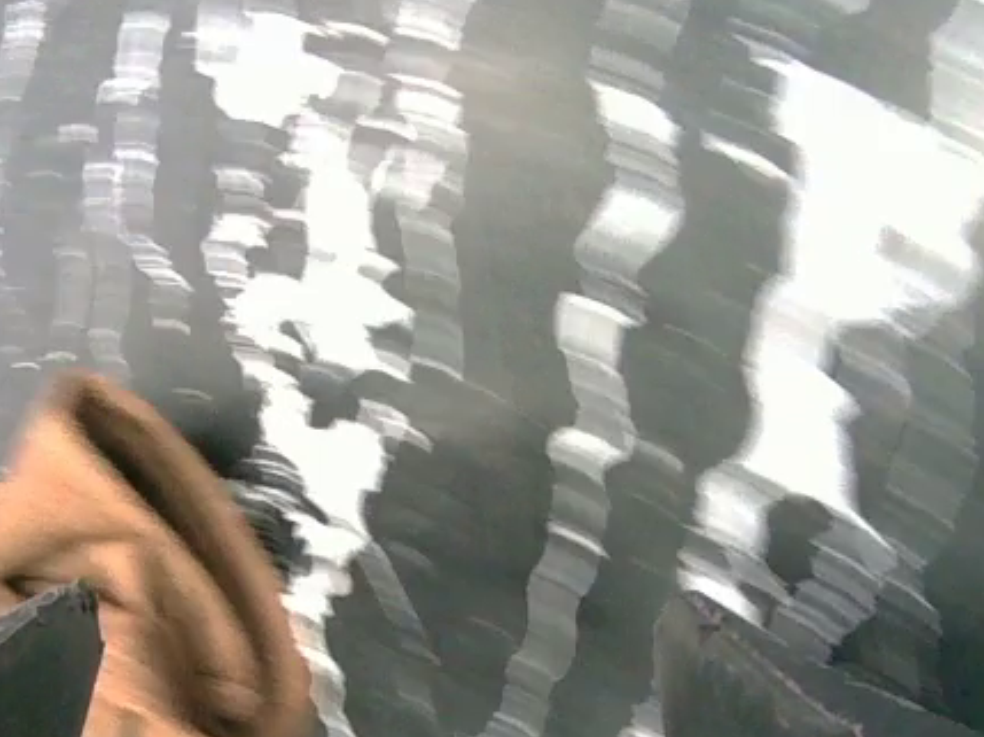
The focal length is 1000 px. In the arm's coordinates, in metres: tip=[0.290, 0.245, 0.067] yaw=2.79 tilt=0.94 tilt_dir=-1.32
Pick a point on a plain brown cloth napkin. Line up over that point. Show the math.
Plain brown cloth napkin: at (106, 515)
Spot straight below the gripper: (542, 552)
Error right in the picture ≈ -0.093 m
Error up in the picture ≈ 0.002 m
Picture right, in the arm's axes = (cos(yaw), sin(yaw)) = (cos(2.79), sin(2.79)) = (-0.939, 0.344)
Picture up, in the arm's axes = (-sin(yaw), cos(yaw)) = (-0.344, -0.939)
Move = error right × picture right + error up × picture up = -0.093 × (-0.939, 0.344) + 0.002 × (-0.344, -0.939) = (0.087, -0.034) m
New position = tip + move = (0.290, 0.245) + (0.087, -0.034) = (0.377, 0.211) m
Distance to move = √(0.087² + (-0.034)²) = 0.093 m
Lined up already (within 0.02 m)? 0.093 ≥ 0.02, so no
